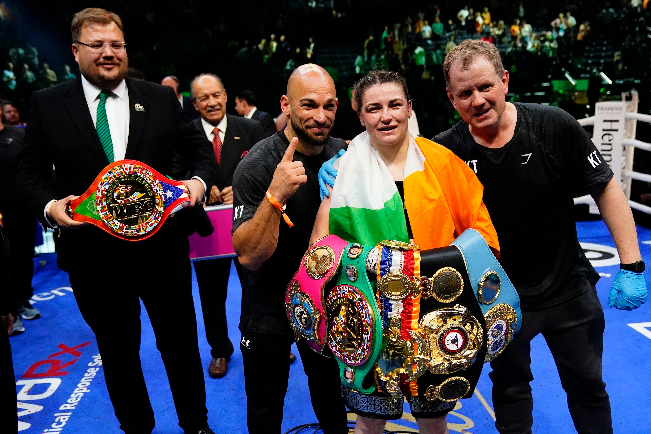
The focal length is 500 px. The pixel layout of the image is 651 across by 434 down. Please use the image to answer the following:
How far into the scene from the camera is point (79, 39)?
1.82 meters

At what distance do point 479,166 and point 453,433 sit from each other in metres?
1.16

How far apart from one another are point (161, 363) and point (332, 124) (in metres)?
1.98

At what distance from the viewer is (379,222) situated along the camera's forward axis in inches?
55.9

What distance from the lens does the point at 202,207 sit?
2.07m

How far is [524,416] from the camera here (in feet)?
5.56

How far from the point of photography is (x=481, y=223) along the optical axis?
146cm

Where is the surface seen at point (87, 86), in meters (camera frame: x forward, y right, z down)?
(1.91, -0.90, -0.49)

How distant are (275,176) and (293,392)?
1470 mm

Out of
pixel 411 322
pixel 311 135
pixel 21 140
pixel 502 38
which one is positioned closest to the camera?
pixel 411 322

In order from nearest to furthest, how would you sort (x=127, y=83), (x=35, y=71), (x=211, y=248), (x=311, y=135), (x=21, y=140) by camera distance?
(x=311, y=135), (x=127, y=83), (x=211, y=248), (x=21, y=140), (x=35, y=71)

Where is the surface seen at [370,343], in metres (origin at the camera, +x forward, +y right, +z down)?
(1.26, 0.11, 0.32)

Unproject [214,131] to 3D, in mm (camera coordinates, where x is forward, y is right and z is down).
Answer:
(3059, -675, -520)

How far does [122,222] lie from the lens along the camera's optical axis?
5.83ft

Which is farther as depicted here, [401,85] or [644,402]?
[644,402]

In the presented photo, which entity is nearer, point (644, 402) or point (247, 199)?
point (247, 199)

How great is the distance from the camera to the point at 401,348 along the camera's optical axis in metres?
1.30

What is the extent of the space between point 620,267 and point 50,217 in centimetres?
195

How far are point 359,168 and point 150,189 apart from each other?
2.66 ft

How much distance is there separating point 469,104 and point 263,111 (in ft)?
13.6

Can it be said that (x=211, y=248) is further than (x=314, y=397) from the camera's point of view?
Yes

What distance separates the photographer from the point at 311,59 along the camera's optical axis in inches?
331

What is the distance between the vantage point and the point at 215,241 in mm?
2639
